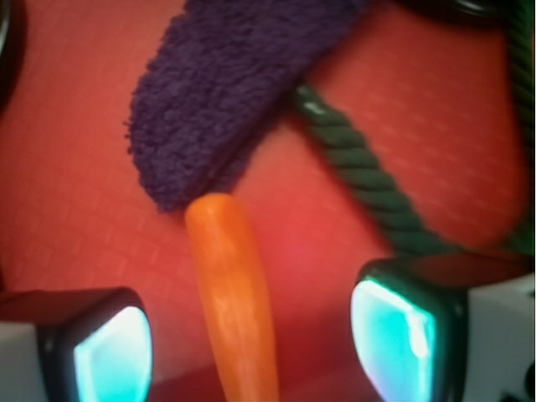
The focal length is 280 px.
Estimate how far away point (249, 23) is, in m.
0.072
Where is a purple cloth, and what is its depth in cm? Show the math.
Position in the image: (227, 93)
Endpoints: (166, 31), (271, 110)
Size in pixels = √((271 − 166)² + (110 − 31)²) = 131 px
Physical size ≈ 3.7 cm
Distance from the camera = focal length × physical size ÷ size in pixels = 280 × 3.7 ÷ 131 = 7.9 cm
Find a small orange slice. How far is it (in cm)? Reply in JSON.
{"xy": [235, 302], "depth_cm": 6.8}
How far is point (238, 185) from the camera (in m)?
0.088
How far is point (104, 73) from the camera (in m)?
0.088
